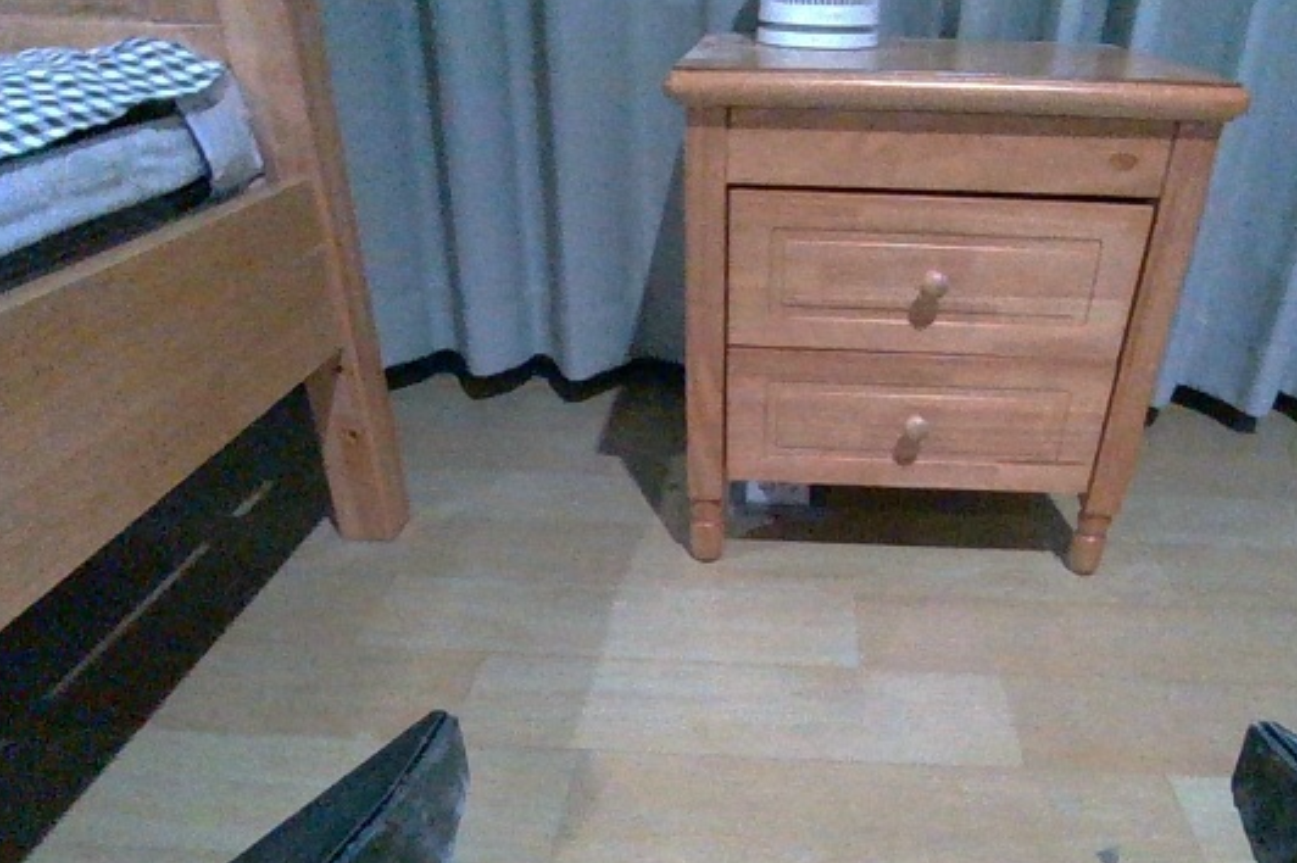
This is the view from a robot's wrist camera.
### Does a 60 millimeters opening suffice to grasp the drawer @ (866, 271) across its width?
No

### how long is the thing, the drawer @ (866, 271)
A rough figure will do.
363 millimeters

